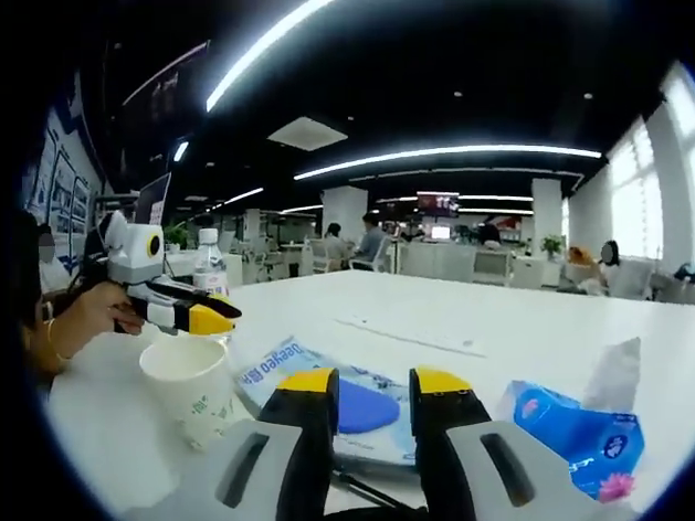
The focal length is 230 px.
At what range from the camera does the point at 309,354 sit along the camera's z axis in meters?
0.265

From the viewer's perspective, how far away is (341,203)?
4.984 metres

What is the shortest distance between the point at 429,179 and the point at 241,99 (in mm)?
4066

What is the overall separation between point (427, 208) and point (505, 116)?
6.343 feet

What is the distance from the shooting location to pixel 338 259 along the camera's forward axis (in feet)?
11.703

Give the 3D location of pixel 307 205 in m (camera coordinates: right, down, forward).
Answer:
(-0.926, -1.256, 5.254)

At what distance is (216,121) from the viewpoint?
2.746 metres

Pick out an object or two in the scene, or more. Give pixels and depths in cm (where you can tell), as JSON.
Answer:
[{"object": "wipes packet", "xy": [358, 411], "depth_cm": 17.4}, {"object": "black cable", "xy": [366, 489]}, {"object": "cup", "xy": [199, 385], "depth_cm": 11.0}, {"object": "blue tissue pack", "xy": [575, 433]}]

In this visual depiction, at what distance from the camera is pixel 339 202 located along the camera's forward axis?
4980mm

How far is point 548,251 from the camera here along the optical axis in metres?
2.258

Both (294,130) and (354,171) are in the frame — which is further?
(354,171)

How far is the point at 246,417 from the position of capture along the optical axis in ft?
0.563

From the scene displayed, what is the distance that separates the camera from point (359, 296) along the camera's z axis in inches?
26.03

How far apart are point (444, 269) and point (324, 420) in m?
1.574

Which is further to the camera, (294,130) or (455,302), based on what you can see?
(294,130)

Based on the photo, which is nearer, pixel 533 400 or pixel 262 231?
pixel 533 400

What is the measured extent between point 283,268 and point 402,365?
4569mm

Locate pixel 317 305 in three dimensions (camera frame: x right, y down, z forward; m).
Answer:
(-0.075, 0.111, 0.573)
